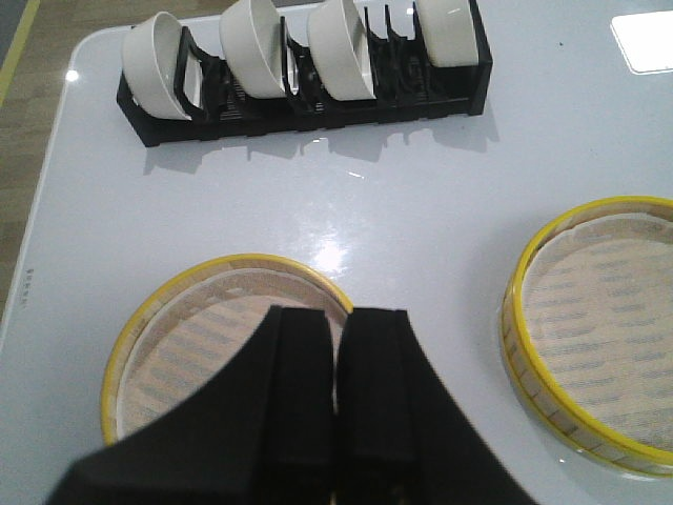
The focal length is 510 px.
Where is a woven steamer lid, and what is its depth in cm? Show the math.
Location: (587, 305)
Edges: (587, 204), (587, 452)
Apparent size = 452 - 204 = 248 px
Real size ≈ 20.2 cm
Depth = focal length · real size / apparent size = 510 · 20.2 / 248 = 41.5 cm
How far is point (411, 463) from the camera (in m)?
0.071
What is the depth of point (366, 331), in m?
0.106
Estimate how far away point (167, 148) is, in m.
0.619
